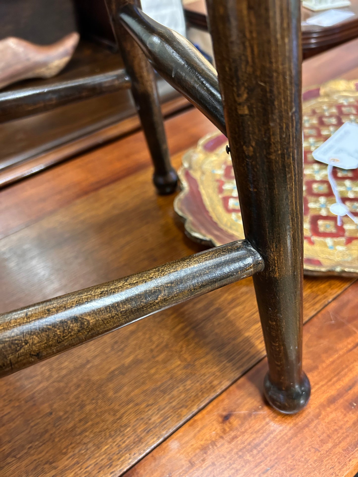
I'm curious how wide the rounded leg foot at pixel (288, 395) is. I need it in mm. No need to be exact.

38 mm.

